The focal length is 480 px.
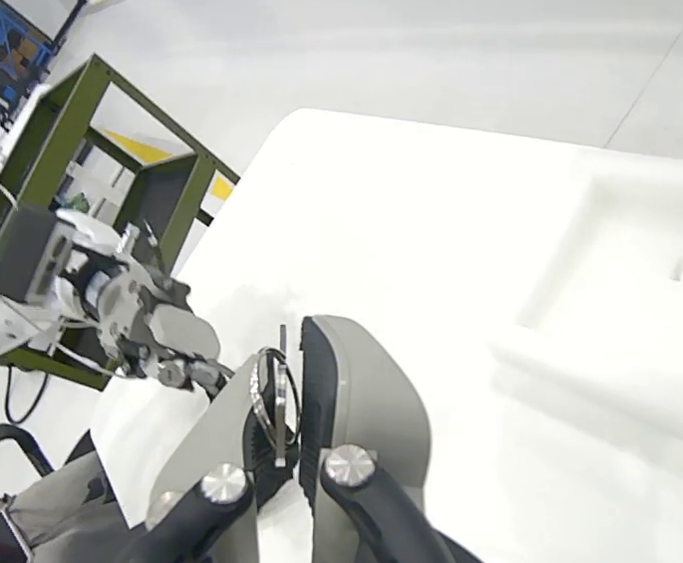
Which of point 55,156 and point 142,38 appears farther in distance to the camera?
point 142,38

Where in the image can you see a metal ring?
(271, 404)

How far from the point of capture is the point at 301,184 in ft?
2.14

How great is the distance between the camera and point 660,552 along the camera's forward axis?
27.0cm

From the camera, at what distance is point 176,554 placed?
0.07 metres

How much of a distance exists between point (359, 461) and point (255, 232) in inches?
23.94

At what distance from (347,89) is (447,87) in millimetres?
417

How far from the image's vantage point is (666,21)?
1188 millimetres

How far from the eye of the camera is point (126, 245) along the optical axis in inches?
17.71

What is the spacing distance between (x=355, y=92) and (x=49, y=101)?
0.97 m

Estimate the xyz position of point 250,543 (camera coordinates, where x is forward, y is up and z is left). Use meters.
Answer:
(0.083, -0.049, 0.017)

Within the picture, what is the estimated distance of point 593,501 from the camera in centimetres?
30.4

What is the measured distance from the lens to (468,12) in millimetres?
1596

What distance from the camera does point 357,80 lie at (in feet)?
5.81

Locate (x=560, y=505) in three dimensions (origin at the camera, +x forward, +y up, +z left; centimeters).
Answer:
(31.3, -15.2, -14.9)

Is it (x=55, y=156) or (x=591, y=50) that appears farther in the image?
(x=591, y=50)

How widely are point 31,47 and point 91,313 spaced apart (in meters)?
5.49

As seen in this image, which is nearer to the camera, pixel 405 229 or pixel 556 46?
pixel 405 229
